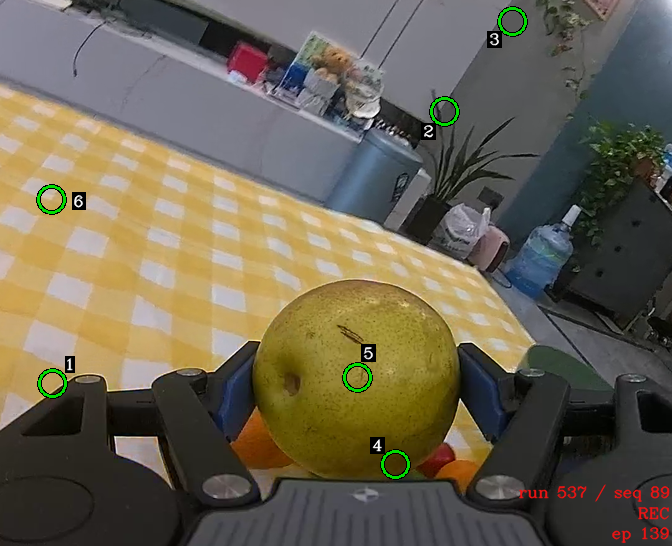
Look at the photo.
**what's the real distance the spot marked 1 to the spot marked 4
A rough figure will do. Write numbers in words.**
eight inches

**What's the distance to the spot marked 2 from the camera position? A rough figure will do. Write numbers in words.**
eighty-three inches

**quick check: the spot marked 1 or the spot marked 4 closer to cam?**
the spot marked 4

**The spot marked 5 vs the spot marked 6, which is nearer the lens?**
the spot marked 5

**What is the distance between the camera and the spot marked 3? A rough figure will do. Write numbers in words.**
seventy-five inches

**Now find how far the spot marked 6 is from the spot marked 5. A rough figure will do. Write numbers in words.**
fourteen inches

